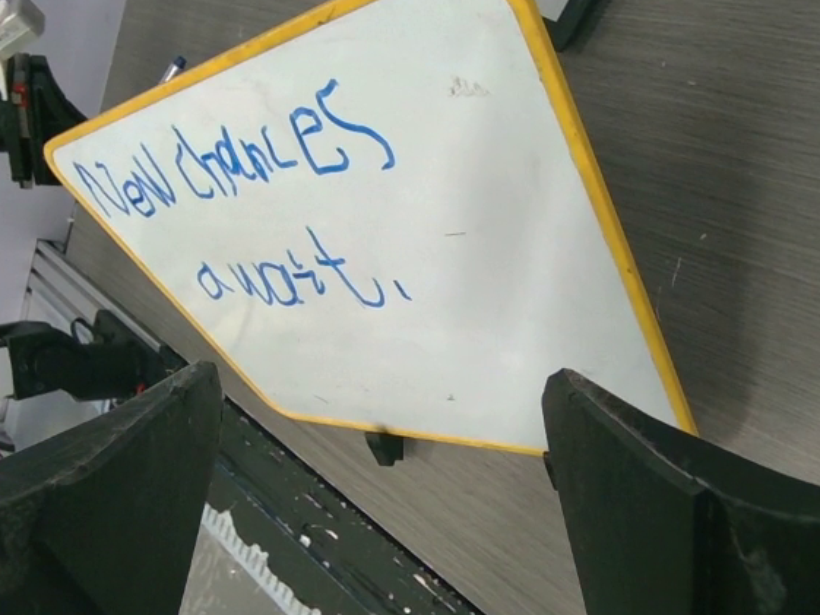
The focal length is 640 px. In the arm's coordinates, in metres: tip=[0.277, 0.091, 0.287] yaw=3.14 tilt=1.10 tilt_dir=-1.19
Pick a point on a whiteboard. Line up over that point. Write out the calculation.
Whiteboard: pixel (344, 187)
Going straight down, the gripper lands at: (666, 371)
Offset right in the picture ≈ -0.094 m
Offset up in the picture ≈ 0.085 m
Picture right, in the arm's axes = (cos(yaw), sin(yaw)) = (cos(3.14), sin(3.14)) = (-1.000, 0.002)
Picture up, in the arm's axes = (-sin(yaw), cos(yaw)) = (-0.002, -1.000)
Move = offset right × picture right + offset up × picture up = -0.094 × (-1.000, 0.002) + 0.085 × (-0.002, -1.000) = (0.094, -0.085) m
Target = tip + move = (0.277, 0.091) + (0.094, -0.085) = (0.371, 0.006) m
Length of the move = √(0.094² + (-0.085)²) = 0.127 m
Lined up to begin with (within 0.02 m)? 0.127 ≥ 0.02, so no
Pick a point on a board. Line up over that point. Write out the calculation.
Board: pixel (563, 3)
Going straight down, the gripper lands at: (666, 371)
Offset right in the picture ≈ -0.043 m
Offset up in the picture ≈ 0.230 m
Picture right, in the arm's axes = (cos(yaw), sin(yaw)) = (cos(3.14), sin(3.14)) = (-1.000, 0.002)
Picture up, in the arm's axes = (-sin(yaw), cos(yaw)) = (-0.002, -1.000)
Move = offset right × picture right + offset up × picture up = -0.043 × (-1.000, 0.002) + 0.230 × (-0.002, -1.000) = (0.043, -0.230) m
Target = tip + move = (0.277, 0.091) + (0.043, -0.230) = (0.320, -0.139) m
Length of the move = √(0.043² + (-0.230)²) = 0.234 m
Lined up to begin with (within 0.02 m)? 0.234 ≥ 0.02, so no
